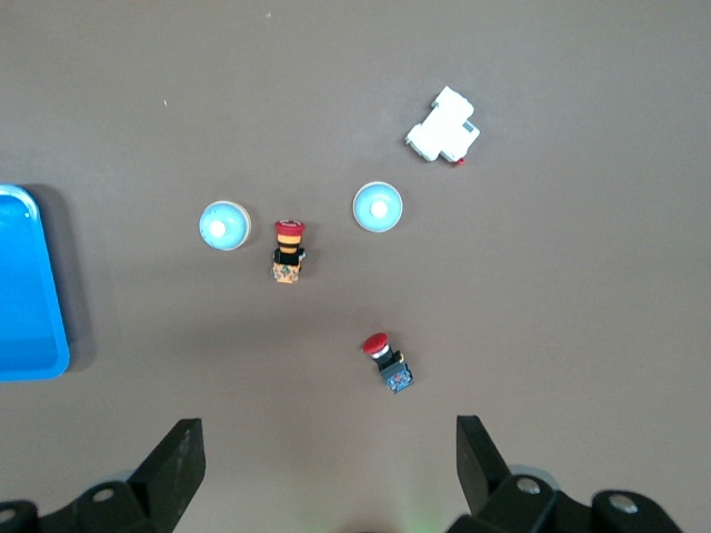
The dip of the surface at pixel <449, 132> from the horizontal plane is 1 degree.
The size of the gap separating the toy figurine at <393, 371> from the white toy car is 9.2 inches.
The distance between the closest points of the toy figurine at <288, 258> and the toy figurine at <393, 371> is 5.0 inches.
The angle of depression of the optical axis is 78 degrees.
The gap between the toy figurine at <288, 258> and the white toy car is 6.4 inches.
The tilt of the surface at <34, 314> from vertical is 89 degrees.
